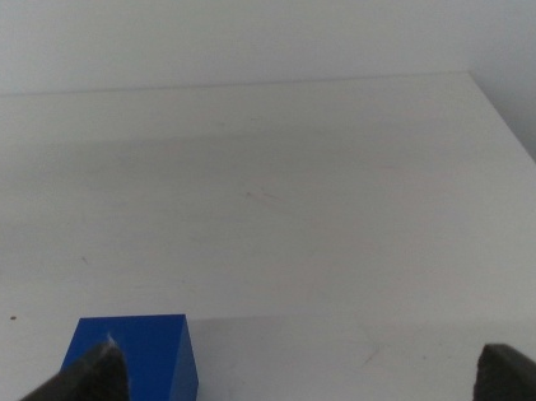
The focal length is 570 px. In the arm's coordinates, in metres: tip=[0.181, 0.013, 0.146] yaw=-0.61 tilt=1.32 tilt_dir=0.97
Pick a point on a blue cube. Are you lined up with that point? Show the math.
Blue cube: at (150, 336)
Where the gripper would land if lowered vertically: below the picture
Error right in the picture ≈ -0.066 m
Error up in the picture ≈ 0.111 m
Picture right, in the arm's axes = (cos(yaw), sin(yaw)) = (cos(-0.61), sin(-0.61)) = (0.820, -0.573)
Picture up, in the arm's axes = (-sin(yaw), cos(yaw)) = (0.573, 0.820)
Move = error right * picture right + error up * picture up = -0.066 * (0.820, -0.573) + 0.111 * (0.573, 0.820) = (0.009, 0.129) m
New position = tip + move = (0.181, 0.013) + (0.009, 0.129) = (0.190, 0.142) m
Length of the move = sqrt(0.009^2 + 0.129^2) = 0.129 m
Lined up (within 0.02 m)? 0.129 >= 0.02, so no
